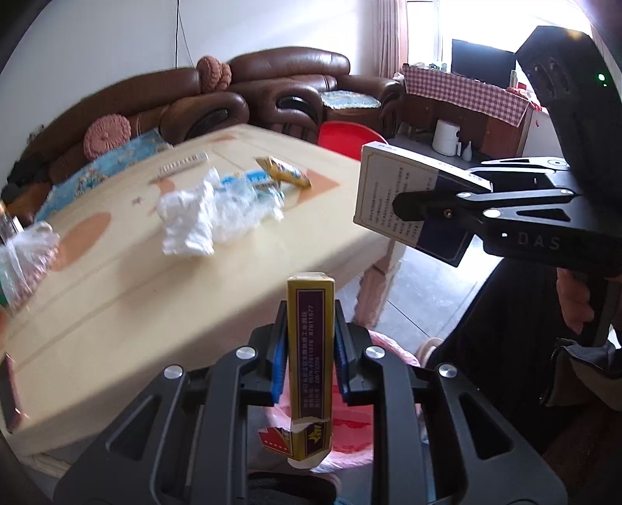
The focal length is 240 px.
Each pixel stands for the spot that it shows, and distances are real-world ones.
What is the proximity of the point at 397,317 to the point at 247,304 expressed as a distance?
2.039ft

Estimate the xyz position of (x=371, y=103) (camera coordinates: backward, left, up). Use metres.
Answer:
(-1.625, -0.478, 1.182)

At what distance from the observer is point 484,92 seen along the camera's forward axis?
47.18 inches

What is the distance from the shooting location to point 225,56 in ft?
4.808

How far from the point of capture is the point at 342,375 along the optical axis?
7.3 centimetres

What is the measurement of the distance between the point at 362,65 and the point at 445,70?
1.049 meters

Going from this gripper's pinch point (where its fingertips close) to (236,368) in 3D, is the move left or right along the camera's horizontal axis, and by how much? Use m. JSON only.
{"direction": "left", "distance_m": 0.025}

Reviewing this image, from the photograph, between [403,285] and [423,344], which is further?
[403,285]

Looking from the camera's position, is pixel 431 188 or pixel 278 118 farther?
pixel 278 118

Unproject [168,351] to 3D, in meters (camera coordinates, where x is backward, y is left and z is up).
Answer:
(-0.195, 0.146, -0.103)

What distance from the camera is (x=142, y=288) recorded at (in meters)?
0.252

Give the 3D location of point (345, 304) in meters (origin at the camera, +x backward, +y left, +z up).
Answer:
(-0.783, -0.111, -0.181)

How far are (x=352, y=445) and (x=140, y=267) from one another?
0.491m

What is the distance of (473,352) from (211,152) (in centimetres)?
78.4

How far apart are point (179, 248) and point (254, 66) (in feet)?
6.589

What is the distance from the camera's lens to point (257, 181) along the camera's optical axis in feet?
1.285

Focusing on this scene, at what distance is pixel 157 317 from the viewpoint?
0.222 metres

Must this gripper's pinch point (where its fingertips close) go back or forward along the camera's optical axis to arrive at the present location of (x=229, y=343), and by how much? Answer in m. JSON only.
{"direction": "forward", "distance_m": 0.110}

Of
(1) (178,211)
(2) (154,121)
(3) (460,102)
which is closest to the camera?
(1) (178,211)

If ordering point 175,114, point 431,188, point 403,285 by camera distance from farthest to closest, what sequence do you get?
point 175,114
point 403,285
point 431,188

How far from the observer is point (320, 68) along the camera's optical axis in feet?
5.968

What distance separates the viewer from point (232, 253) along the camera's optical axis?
0.297 metres

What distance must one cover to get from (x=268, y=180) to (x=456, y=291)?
787mm

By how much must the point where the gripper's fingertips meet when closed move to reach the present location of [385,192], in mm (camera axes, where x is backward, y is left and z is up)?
(-15, -47, 71)

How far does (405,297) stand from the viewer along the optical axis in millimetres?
786

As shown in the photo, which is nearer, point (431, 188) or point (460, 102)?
point (431, 188)

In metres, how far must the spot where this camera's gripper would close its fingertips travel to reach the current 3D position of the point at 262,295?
0.131
